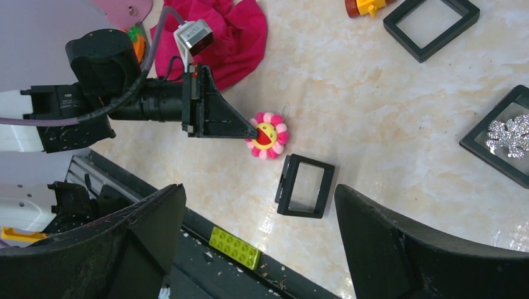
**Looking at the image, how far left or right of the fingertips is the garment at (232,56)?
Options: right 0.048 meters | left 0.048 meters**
left 0.048 meters

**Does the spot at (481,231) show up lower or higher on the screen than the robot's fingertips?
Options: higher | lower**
lower

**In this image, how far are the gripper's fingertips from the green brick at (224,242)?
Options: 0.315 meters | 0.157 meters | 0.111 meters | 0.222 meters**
0.315 meters

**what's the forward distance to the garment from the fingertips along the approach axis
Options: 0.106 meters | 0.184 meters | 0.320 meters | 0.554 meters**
0.320 meters

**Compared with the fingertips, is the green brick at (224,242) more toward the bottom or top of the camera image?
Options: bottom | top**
bottom

